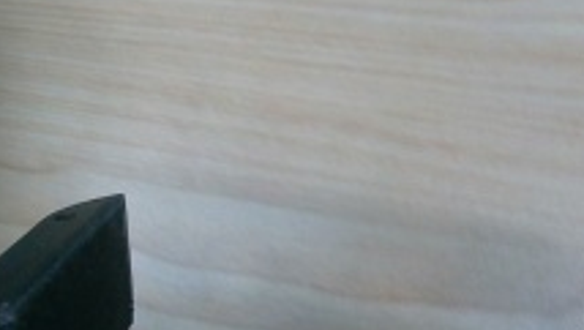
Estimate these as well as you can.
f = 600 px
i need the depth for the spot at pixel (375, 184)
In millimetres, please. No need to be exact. 144
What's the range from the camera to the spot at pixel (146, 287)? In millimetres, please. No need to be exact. 133
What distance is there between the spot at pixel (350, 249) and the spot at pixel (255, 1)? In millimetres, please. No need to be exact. 89
